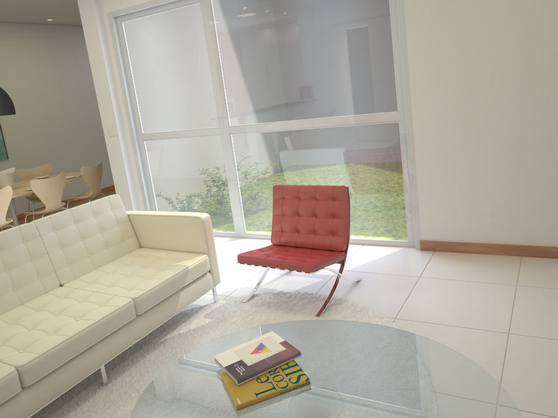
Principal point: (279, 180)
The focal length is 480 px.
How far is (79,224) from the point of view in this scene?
3692 millimetres

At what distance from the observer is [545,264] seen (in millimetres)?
3788

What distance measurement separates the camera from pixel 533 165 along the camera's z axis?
3809 mm

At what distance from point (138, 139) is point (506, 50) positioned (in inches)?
163

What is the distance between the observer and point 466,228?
4.18 m

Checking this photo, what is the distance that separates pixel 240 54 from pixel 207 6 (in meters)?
0.62

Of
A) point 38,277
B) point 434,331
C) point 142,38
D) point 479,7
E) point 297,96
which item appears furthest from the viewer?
point 142,38

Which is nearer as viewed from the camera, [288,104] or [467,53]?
[467,53]

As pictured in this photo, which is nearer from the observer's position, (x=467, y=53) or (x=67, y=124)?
(x=467, y=53)

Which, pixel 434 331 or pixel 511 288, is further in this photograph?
pixel 511 288

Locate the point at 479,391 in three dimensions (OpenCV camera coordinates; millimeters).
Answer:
(768, 810, 1849)

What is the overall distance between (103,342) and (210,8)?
3.47 metres

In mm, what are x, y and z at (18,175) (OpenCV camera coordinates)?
(-3920, -76, 7268)

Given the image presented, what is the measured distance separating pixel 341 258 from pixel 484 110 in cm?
166

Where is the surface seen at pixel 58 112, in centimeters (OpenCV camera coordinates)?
(-395, -121, 863)

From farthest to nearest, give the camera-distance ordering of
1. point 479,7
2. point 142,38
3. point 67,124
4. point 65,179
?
point 67,124
point 65,179
point 142,38
point 479,7

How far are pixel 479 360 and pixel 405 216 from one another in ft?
6.25

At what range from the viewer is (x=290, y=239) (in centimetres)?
397

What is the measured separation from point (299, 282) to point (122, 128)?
3.16 meters

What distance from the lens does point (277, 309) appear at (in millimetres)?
3608

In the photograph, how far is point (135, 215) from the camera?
4.04m

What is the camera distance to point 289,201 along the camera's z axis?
158 inches

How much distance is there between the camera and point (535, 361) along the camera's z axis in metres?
2.63
